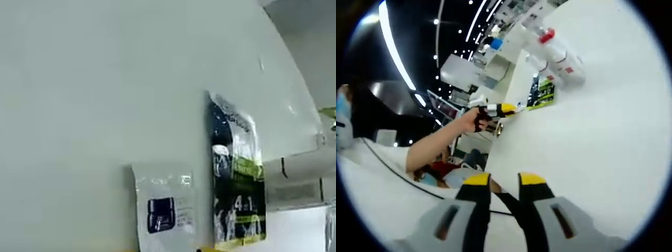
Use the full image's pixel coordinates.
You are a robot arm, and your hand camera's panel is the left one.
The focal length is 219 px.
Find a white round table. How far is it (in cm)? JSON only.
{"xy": [53, 97], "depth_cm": 10.7}
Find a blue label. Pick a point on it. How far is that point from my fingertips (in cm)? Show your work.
Where the fingertips would meet: at (161, 236), depth ≈ 12.4 cm
Blue label: at (161, 211), depth ≈ 14.6 cm
Forward = object depth - fingertip depth = 14.6 - 12.4 = 2.2 cm
Right of the fingertips ≈ 0.0 cm
Down from the fingertips ≈ -1.0 cm
Straight-line distance = sqrt(forward^2 + right^2 + down^2) = sqrt(2.2^2 + 0.0^2 + (-1.0)^2) = 2.4 cm
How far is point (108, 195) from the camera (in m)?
0.121
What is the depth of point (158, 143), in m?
0.157
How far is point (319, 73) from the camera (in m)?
2.101
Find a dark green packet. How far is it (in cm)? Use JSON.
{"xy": [237, 175], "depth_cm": 21.7}
